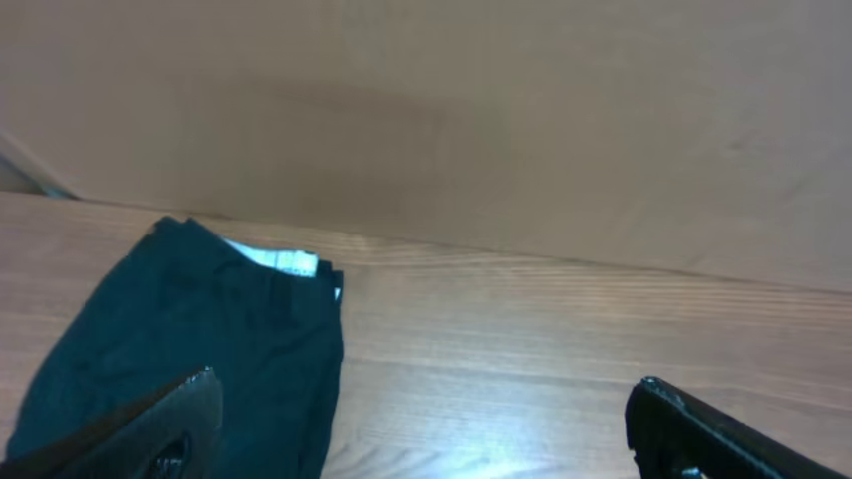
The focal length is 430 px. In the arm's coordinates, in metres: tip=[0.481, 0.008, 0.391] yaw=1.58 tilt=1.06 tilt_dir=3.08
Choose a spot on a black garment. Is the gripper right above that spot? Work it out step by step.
Black garment: at (191, 308)
Where the gripper would land: below the picture
Error right in the picture ≈ -0.202 m
Error up in the picture ≈ 0.167 m
Picture right, in the arm's axes = (cos(yaw), sin(yaw)) = (cos(1.58), sin(1.58)) = (-0.009, 1.000)
Picture up, in the arm's axes = (-sin(yaw), cos(yaw)) = (-1.000, -0.009)
Move = error right · picture right + error up · picture up = -0.202 · (-0.009, 1.000) + 0.167 · (-1.000, -0.009) = (-0.165, -0.204) m
New position = tip + move = (0.481, 0.008) + (-0.165, -0.204) = (0.316, -0.196) m
Length of the move = √((-0.165)² + (-0.204)²) = 0.262 m
Lined up (within 0.02 m)? 0.262 ≥ 0.02, so no
